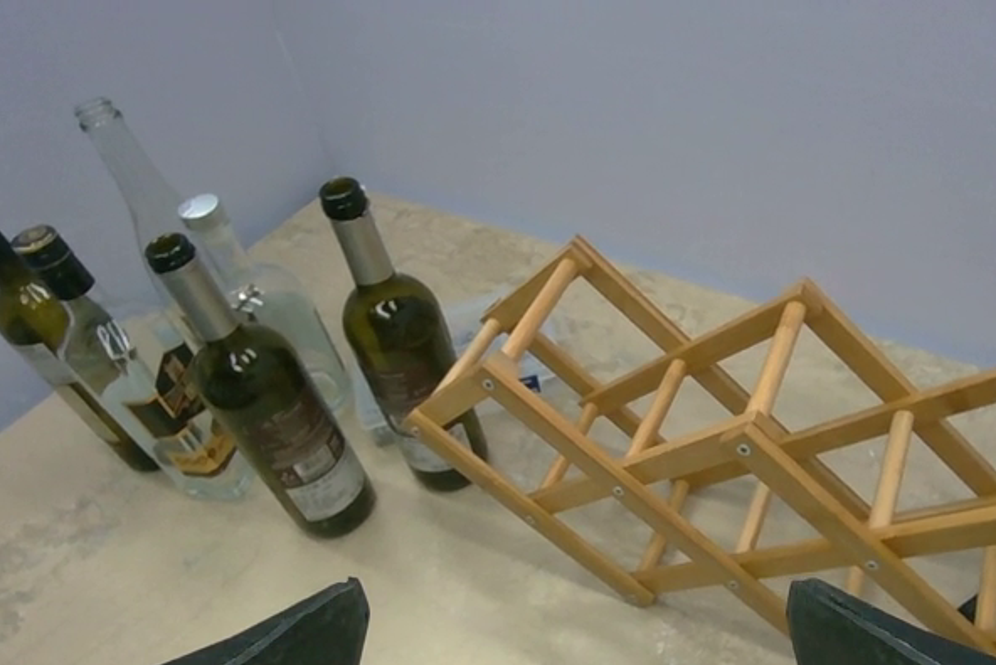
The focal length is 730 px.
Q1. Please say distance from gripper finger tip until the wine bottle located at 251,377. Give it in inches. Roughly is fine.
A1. 17 inches

